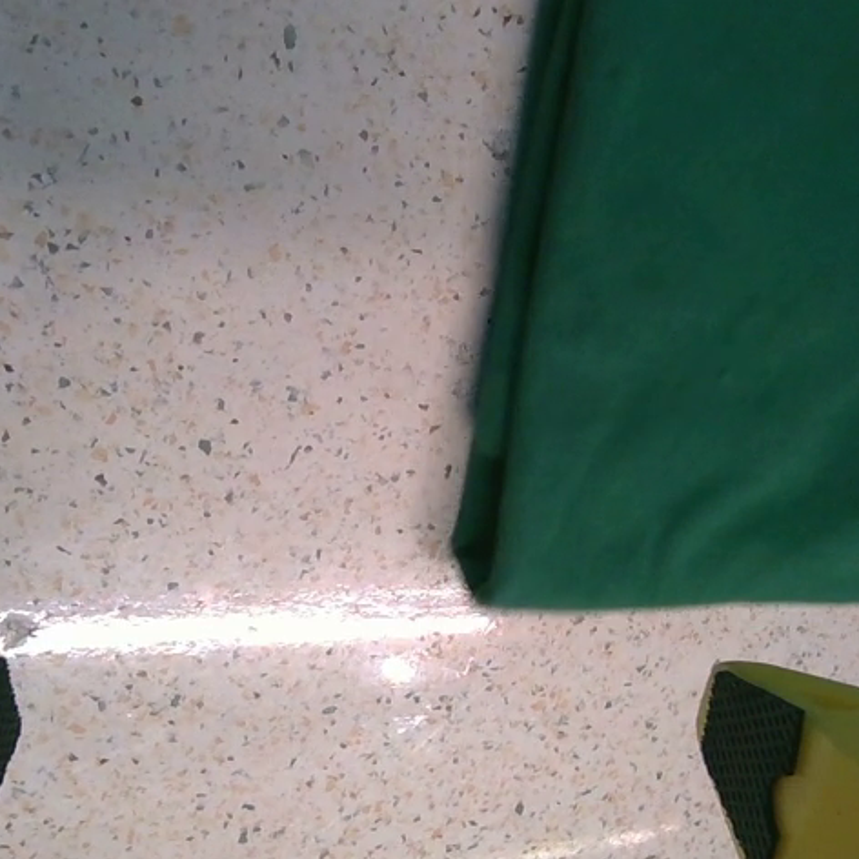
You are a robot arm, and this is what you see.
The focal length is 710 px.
How distant is the green cloth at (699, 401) from the gripper fingertips in cm? Number only.
19.0
